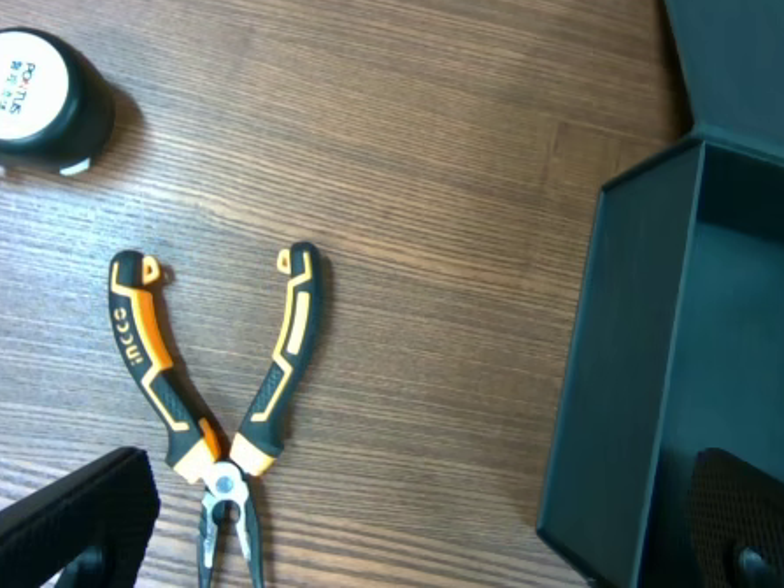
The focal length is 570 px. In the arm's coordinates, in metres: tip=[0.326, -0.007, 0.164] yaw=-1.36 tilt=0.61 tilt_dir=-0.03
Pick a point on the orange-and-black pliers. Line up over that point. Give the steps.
Orange-and-black pliers: at (197, 458)
Where the gripper would land: (362, 394)
Gap right in the image: about -0.069 m
Gap up in the image: about -0.025 m
Image right, in the arm's axes = (cos(yaw), sin(yaw)) = (cos(-1.36), sin(-1.36)) = (0.209, -0.978)
Image up, in the arm's axes = (-sin(yaw), cos(yaw)) = (0.978, 0.209)
Move = gap right * image right + gap up * image up = -0.069 * (0.209, -0.978) + (-0.025) * (0.978, 0.209) = (-0.039, 0.062) m
Target = tip + move = (0.326, -0.007) + (-0.039, 0.062) = (0.287, 0.055) m
Length of the move = sqrt((-0.039)^2 + 0.062^2) = 0.073 m
Lined up to begin with (within 0.02 m)? 0.073 >= 0.02, so no
